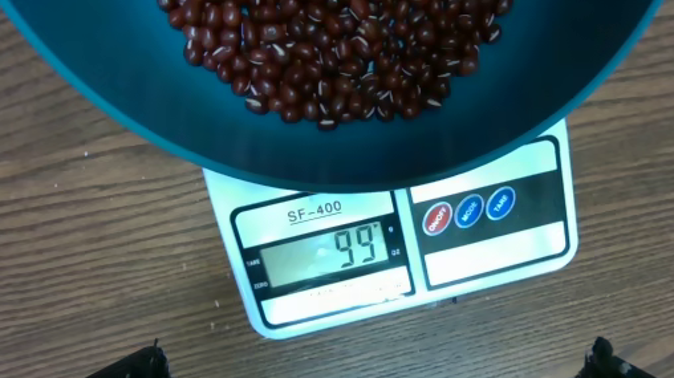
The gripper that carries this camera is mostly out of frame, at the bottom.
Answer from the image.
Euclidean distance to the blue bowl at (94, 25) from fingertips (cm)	11.4
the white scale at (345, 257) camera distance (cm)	18.7
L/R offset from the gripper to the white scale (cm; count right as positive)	-1.6
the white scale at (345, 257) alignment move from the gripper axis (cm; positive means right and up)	[-1.6, -2.4]
